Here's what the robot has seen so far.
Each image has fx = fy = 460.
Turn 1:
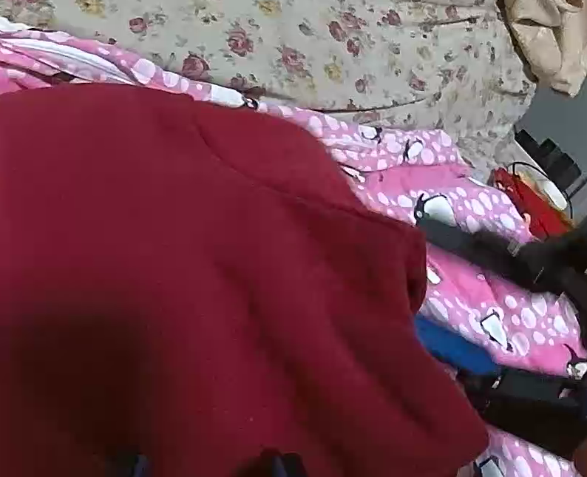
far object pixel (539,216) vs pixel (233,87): pixel (539,216)
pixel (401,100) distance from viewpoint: 54.3 centimetres
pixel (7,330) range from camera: 12.0 centimetres
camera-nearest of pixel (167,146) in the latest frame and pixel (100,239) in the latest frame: pixel (100,239) in the latest frame
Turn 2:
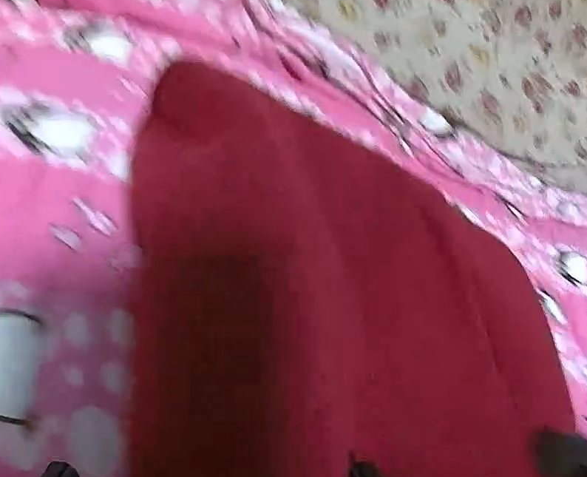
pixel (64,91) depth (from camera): 24.8 centimetres
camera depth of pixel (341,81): 40.7 centimetres
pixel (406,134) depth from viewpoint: 45.4 centimetres
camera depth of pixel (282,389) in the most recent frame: 11.3 centimetres
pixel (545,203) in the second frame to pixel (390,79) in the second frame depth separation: 11.5 centimetres
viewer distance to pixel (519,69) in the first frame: 71.4 centimetres
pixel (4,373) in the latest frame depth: 12.7 centimetres
